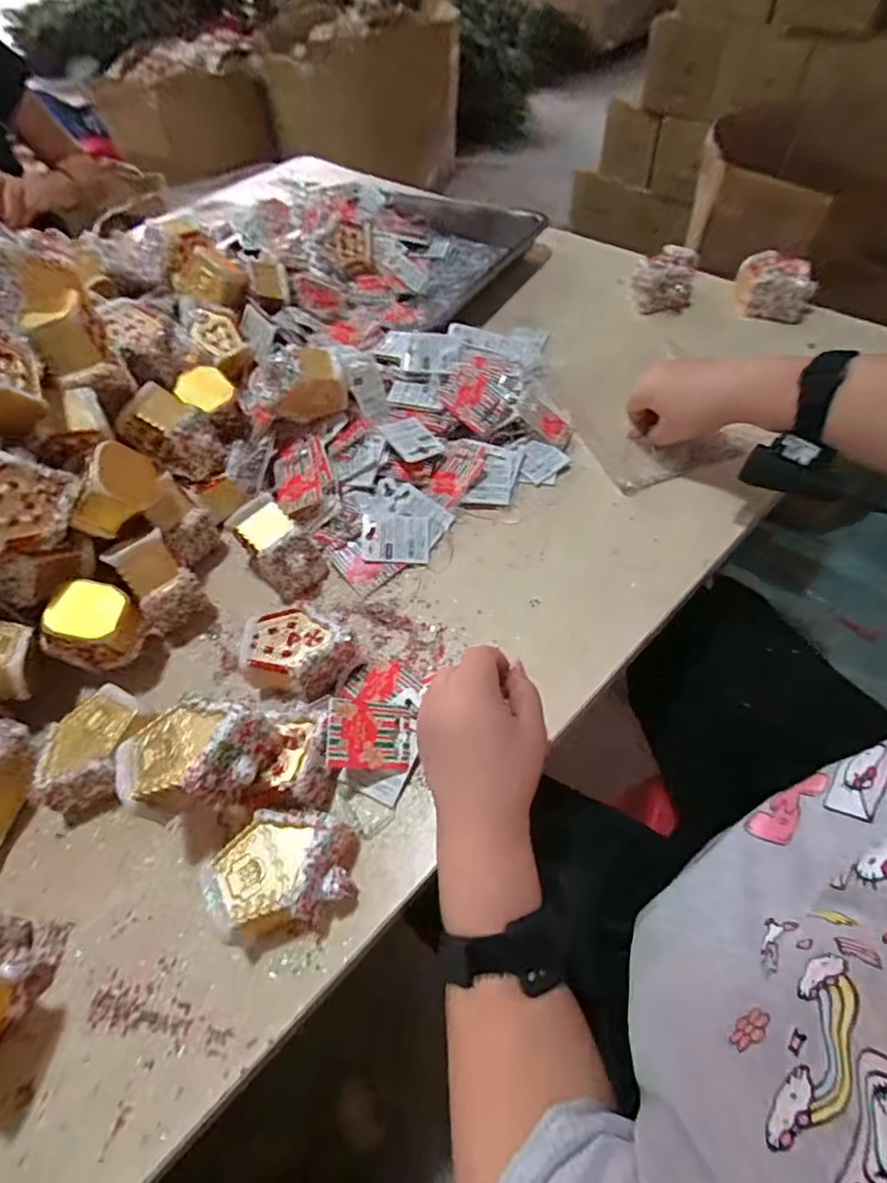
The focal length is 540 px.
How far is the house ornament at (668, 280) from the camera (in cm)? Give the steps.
Edge pixels: (667, 244), (667, 313)
Physical size ~ 8.5 cm
Size in pixels = 313 - 244 = 69 px
Distance from the camera = focal length * physical size / size in pixels = 540 * 8.5 / 69 = 66.5 cm
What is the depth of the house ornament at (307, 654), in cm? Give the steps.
Edge pixels: (240, 655), (360, 655)
Physical size ~ 9.3 cm
Size in pixels = 360 - 240 = 120 px
Distance from the camera = focal length * physical size / size in pixels = 540 * 9.3 / 120 = 41.9 cm
